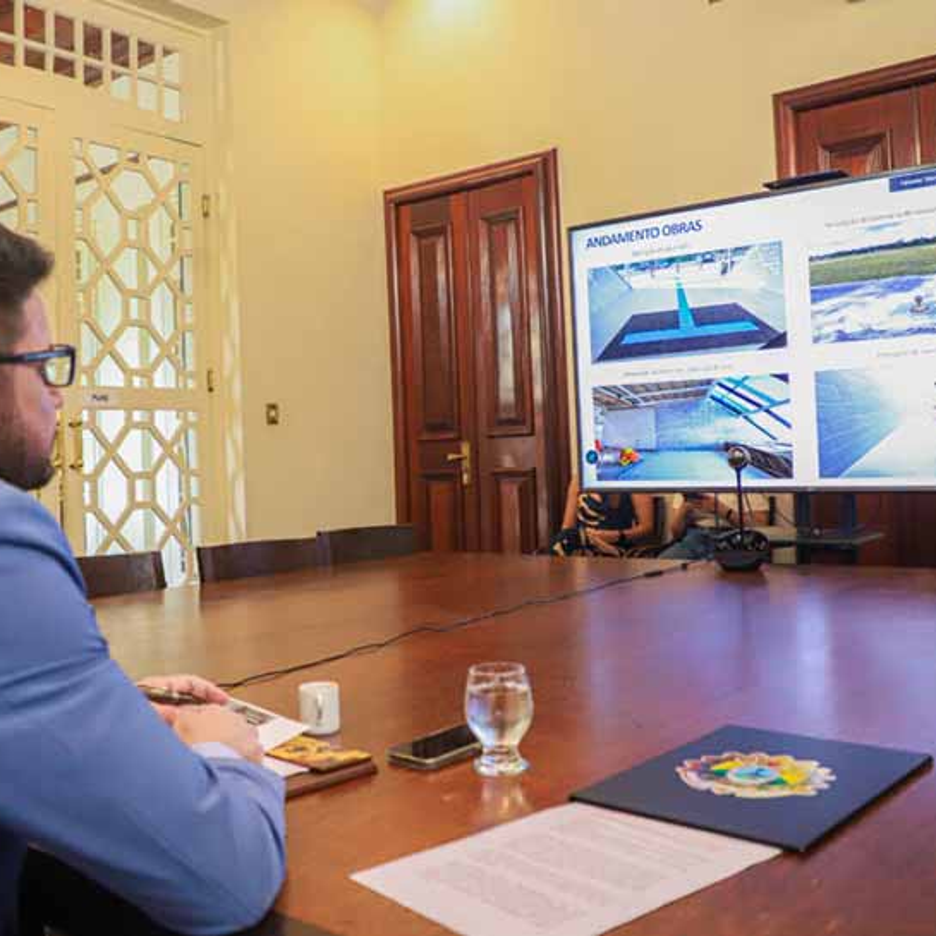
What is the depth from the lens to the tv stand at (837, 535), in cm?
291.2
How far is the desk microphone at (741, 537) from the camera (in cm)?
260.4
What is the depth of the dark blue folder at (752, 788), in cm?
87.7
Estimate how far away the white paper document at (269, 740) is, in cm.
113.2
